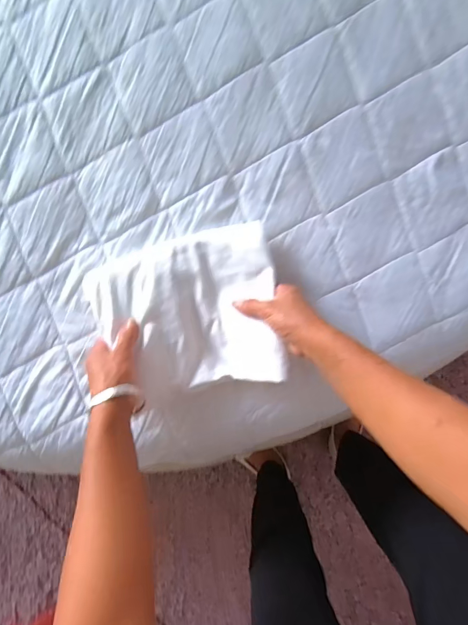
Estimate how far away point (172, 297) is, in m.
0.49
